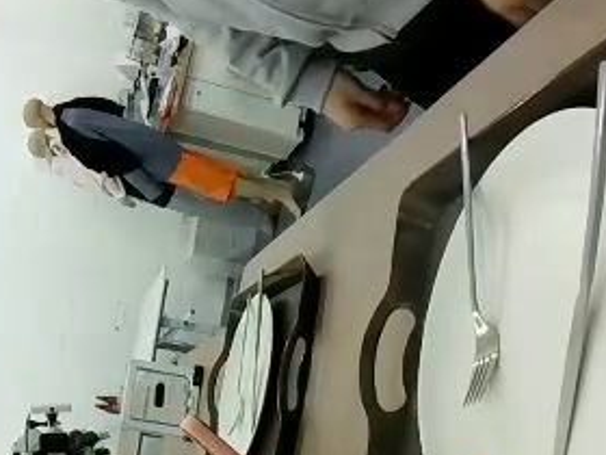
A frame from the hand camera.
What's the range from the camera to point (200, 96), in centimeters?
408.4 centimeters
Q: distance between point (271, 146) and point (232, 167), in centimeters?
46.4 centimeters
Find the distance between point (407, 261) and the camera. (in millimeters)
642 millimeters
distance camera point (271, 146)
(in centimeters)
428.1 centimeters
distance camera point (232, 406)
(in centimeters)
114.9 centimeters
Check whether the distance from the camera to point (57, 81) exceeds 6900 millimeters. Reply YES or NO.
NO
